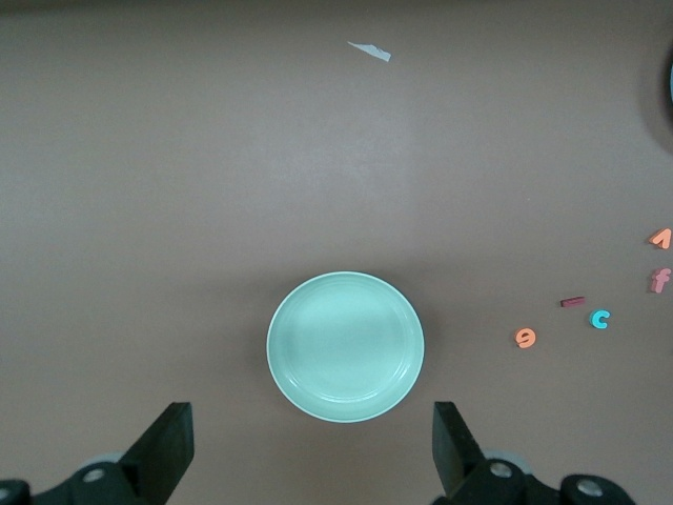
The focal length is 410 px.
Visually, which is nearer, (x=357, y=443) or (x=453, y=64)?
(x=453, y=64)

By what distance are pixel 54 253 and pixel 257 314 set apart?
272 millimetres

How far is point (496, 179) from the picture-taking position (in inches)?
20.08

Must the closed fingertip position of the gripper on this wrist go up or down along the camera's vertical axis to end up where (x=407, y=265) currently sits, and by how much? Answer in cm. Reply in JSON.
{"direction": "up", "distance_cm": 5.1}

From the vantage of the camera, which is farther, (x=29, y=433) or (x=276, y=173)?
(x=29, y=433)

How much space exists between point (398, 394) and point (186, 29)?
51.9cm

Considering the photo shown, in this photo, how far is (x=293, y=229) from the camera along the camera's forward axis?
51.7 centimetres

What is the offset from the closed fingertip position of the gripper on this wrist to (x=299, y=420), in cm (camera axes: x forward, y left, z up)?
(38.4, 4.4, -15.8)

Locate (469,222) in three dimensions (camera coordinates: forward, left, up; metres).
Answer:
(0.517, -0.165, 0.044)

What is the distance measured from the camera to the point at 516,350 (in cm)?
53.8

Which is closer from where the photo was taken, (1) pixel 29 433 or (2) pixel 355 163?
(2) pixel 355 163

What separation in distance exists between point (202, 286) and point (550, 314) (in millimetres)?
455

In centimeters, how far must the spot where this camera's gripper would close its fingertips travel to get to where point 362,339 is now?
37.0

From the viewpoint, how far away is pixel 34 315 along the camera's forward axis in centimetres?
52.9

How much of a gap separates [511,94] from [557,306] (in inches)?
10.92

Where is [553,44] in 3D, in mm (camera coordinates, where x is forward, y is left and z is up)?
(490, -260, 258)

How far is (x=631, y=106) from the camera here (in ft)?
1.639

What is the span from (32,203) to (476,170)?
56.2 centimetres

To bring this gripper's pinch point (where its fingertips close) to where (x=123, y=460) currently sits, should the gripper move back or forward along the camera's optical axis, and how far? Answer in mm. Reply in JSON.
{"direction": "back", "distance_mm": 49}

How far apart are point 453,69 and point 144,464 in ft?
1.684

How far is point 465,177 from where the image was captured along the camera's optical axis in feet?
1.672

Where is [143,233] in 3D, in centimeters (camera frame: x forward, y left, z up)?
(51.6, 25.0, 3.1)

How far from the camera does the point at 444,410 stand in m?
0.142

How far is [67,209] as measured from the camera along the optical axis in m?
0.512

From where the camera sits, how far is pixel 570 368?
0.541 meters
